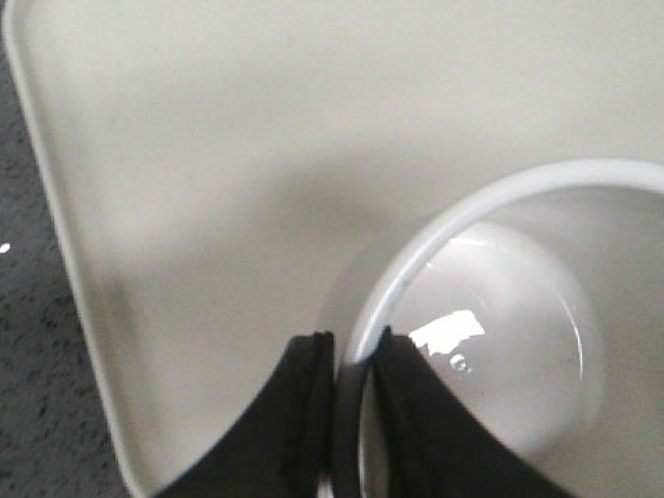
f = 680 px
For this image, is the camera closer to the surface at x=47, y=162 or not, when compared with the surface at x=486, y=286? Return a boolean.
False
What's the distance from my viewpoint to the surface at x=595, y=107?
0.303 m.
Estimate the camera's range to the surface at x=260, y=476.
0.075 m.
